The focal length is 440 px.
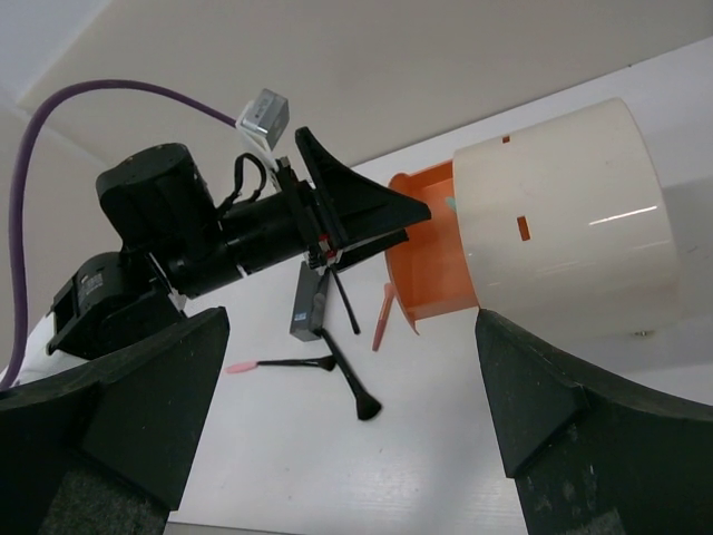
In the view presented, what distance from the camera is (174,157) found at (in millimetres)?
303

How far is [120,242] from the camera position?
3.283 feet

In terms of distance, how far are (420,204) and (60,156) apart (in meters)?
0.93

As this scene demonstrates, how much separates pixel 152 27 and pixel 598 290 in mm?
775

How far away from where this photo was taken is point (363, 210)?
344 mm

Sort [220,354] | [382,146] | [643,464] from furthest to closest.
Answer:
[382,146] > [220,354] > [643,464]

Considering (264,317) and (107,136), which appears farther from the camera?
(107,136)

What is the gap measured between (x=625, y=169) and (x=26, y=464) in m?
0.41

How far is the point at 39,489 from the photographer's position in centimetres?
6.7

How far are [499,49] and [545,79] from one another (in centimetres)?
10.7

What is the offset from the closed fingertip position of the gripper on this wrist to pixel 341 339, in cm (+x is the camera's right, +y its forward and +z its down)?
(-3.6, 59.0, 10.7)

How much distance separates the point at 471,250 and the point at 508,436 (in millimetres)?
300

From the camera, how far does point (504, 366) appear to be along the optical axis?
0.12m

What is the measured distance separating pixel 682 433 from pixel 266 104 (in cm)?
37.3

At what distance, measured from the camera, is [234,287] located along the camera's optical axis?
96.6 cm

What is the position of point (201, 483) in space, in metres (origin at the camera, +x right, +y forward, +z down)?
(-0.284, 0.744, 0.375)

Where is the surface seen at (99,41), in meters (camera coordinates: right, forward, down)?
(-0.461, 0.747, -0.385)

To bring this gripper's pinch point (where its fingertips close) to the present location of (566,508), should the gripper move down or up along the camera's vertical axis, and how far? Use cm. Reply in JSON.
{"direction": "down", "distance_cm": 2.7}

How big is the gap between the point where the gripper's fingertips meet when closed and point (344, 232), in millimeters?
183

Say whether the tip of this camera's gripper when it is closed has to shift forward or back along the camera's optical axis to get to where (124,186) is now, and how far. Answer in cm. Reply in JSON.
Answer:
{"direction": "forward", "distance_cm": 13.9}

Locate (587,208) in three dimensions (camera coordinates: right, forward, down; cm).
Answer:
(18.5, 36.4, -4.6)

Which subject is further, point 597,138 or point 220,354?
point 597,138

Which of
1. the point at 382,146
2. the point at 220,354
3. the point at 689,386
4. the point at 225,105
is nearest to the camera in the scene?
the point at 220,354

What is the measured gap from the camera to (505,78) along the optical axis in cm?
76.0

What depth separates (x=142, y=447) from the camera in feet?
0.31

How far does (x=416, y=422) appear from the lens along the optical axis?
1.971ft

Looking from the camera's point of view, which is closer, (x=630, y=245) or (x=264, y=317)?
(x=630, y=245)
